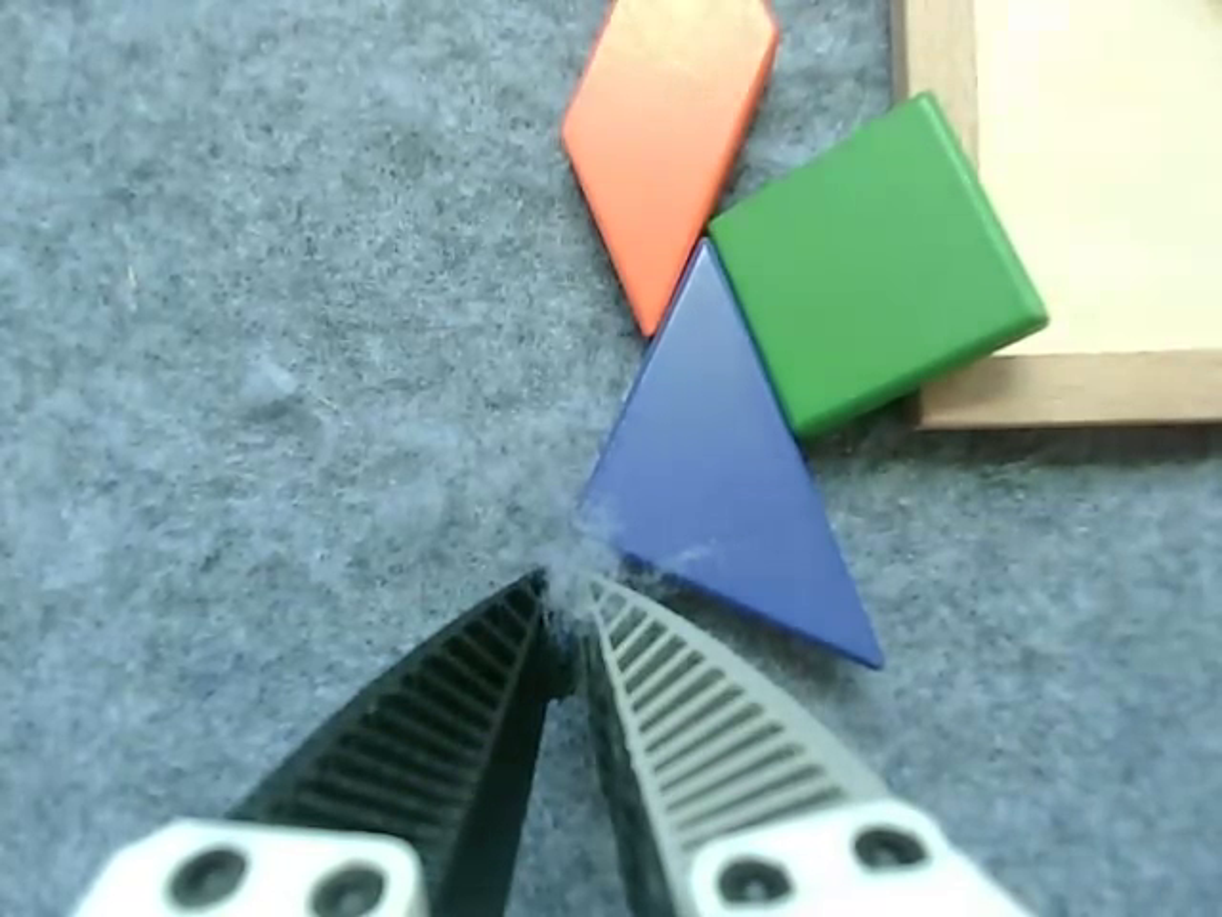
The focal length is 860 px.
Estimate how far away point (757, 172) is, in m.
0.133
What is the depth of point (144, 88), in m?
0.141
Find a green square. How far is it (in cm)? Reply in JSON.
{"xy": [867, 258], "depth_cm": 11.6}
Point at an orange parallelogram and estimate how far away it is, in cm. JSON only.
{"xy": [667, 125], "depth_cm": 12.6}
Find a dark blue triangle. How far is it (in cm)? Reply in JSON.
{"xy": [724, 499], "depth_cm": 12.0}
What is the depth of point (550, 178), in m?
0.136
